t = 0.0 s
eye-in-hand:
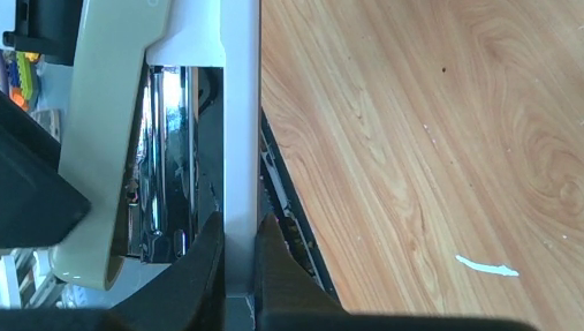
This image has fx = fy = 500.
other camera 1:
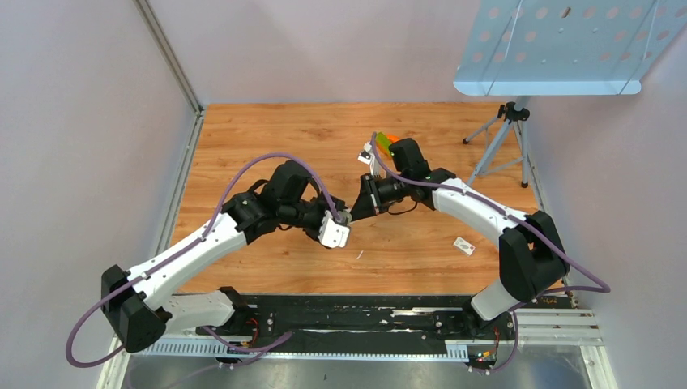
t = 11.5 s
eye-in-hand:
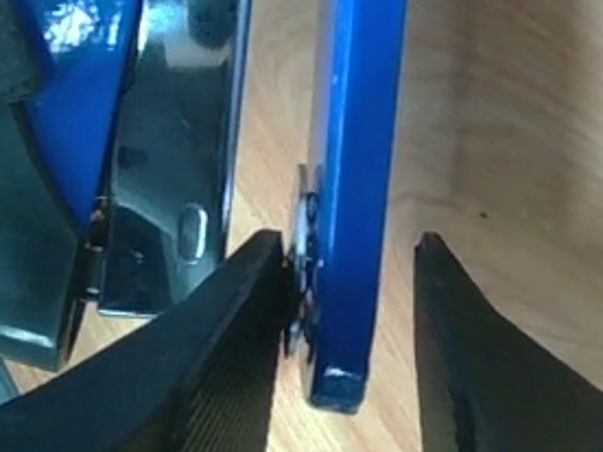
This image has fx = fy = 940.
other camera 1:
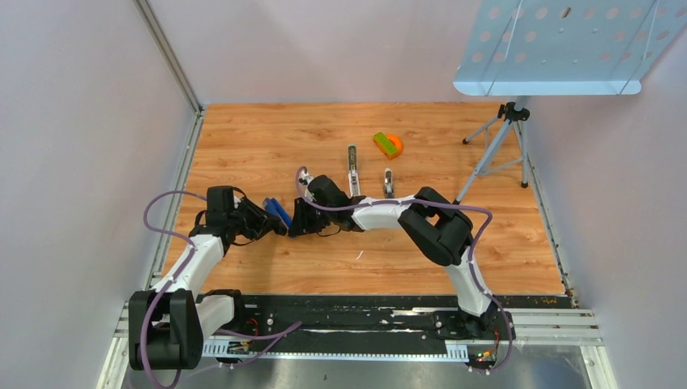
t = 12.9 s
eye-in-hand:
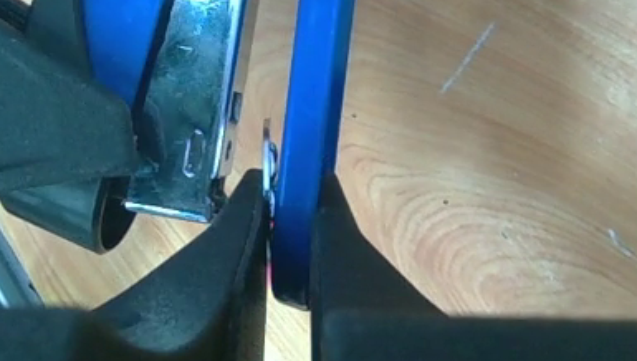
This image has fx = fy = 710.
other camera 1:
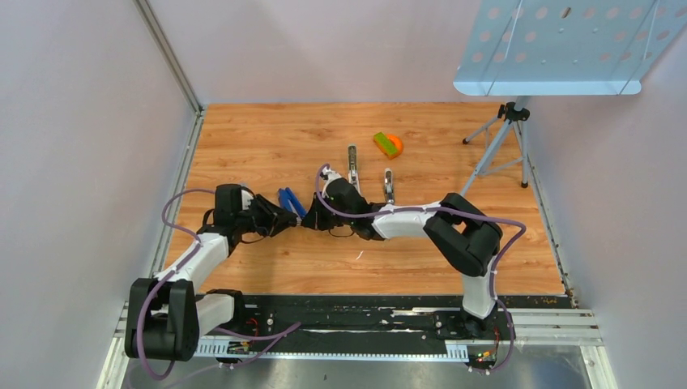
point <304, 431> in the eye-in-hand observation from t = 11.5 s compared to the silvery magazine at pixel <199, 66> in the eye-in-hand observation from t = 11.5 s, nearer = silvery magazine at pixel <199, 66> in the eye-in-hand observation from t = 11.5 s
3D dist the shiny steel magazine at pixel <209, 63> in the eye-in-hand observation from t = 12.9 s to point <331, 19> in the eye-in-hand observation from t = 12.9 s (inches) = 1.1
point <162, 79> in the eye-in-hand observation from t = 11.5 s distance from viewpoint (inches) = 5.0
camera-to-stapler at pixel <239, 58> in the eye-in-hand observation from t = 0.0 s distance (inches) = 4.5
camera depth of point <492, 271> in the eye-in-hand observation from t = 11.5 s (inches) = 6.0
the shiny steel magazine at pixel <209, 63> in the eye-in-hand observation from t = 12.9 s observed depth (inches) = 5.2
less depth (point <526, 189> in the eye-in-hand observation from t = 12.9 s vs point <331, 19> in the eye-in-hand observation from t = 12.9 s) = point <331, 19> in the eye-in-hand observation from t = 12.9 s
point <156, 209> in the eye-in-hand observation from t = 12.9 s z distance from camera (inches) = 5.3
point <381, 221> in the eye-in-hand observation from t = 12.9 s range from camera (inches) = 8.0
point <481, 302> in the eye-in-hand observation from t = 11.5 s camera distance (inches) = 4.4
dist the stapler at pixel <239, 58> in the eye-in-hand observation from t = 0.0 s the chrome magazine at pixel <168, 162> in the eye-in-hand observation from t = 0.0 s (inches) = 1.3
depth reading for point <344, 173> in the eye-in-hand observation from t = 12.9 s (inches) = 8.2
